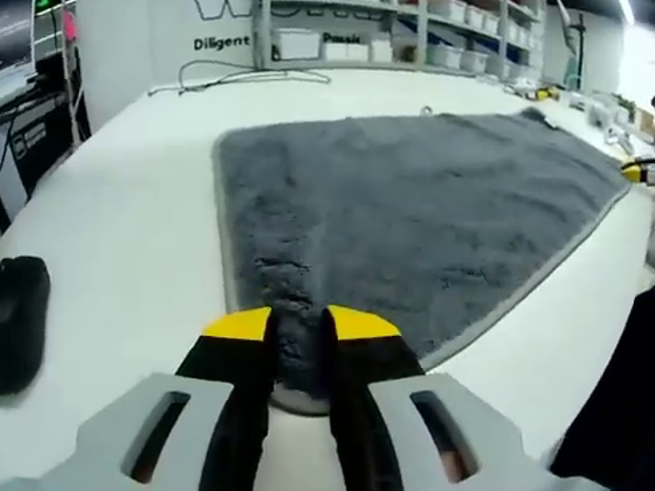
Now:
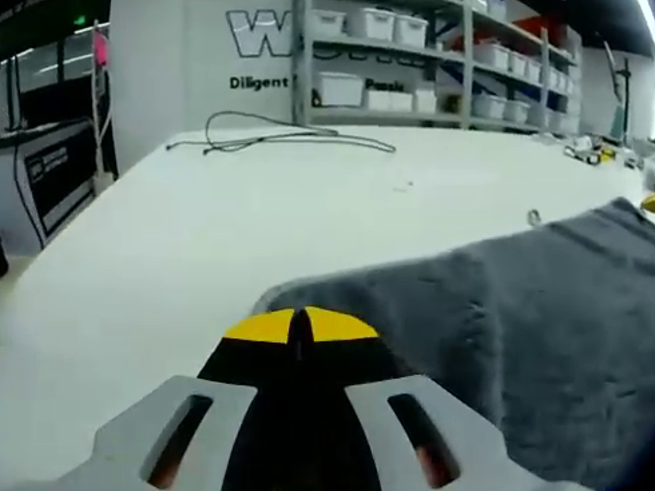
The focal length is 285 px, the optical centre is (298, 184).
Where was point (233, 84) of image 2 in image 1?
[197, 46]
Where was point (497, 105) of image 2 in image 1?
[454, 55]
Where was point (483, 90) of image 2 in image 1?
[440, 41]
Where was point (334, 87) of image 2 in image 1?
[292, 41]
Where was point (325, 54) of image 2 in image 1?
[283, 12]
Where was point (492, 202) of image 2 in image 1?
[397, 104]
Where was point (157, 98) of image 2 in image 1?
[125, 65]
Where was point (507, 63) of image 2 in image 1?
[463, 16]
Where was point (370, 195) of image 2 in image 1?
[300, 101]
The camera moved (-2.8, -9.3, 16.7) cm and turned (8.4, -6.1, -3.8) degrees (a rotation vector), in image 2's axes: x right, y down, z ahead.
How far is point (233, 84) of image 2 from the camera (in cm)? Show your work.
In image 1: (197, 46)
Lens distortion: too large to triangulate
Depth ≈ 239.6 cm
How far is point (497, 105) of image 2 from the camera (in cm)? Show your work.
In image 1: (454, 55)
Lens distortion: too large to triangulate
Depth ≈ 242.7 cm
